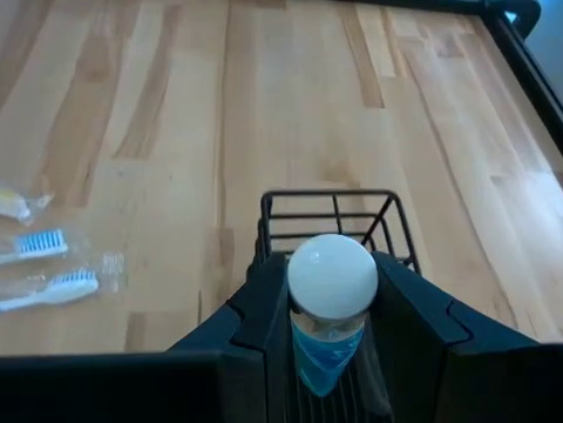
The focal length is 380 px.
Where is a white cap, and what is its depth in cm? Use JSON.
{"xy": [332, 274], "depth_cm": 9.3}
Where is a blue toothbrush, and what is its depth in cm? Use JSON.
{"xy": [40, 244], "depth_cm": 25.2}
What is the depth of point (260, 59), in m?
0.409
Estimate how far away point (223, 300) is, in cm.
26.3
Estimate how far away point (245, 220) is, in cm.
30.0
